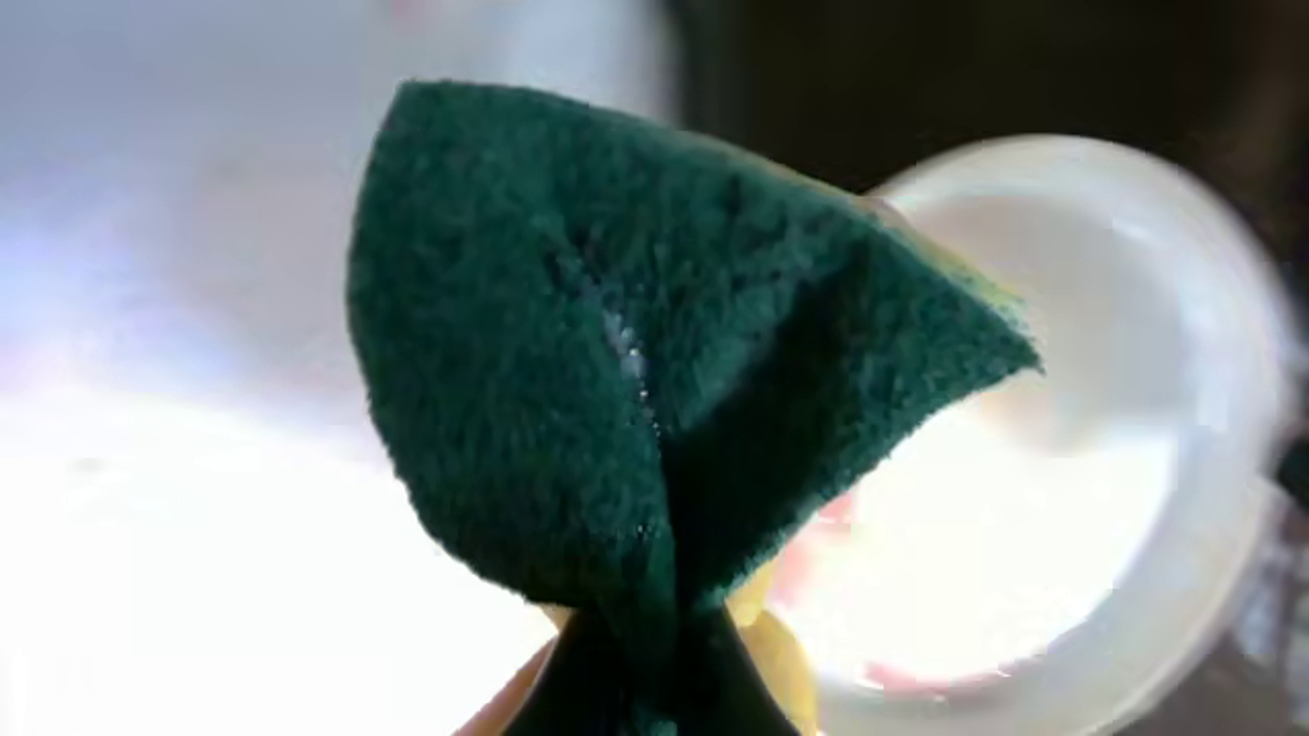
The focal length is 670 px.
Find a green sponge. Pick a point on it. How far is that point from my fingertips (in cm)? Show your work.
Where the fingertips would meet: pixel (648, 604), depth ≈ 9.5 cm
Green sponge: pixel (661, 340), depth ≈ 8.5 cm
Ahead = object depth − fingertip depth = 8.5 − 9.5 = -1.0 cm
Right of the fingertips ≈ 0.2 cm
Down from the fingertips ≈ -3.7 cm
Distance = √(ahead² + right² + down²) = √((-1.0)² + 0.2² + (-3.7)²) = 3.8 cm
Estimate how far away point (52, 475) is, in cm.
14.3
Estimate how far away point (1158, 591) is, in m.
0.24
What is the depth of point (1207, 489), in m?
0.23
